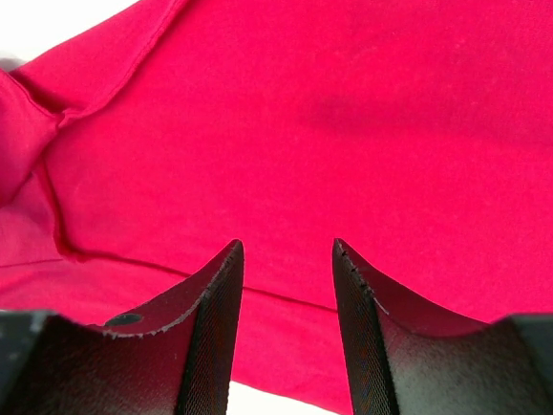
How far left/right must the TCP travel to sit in line with the red cloth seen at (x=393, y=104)?
Answer: 5.7 cm right
What is the depth gap between the gripper fingertips and the red cloth, along the approach direction only?
Answer: 8.6 cm
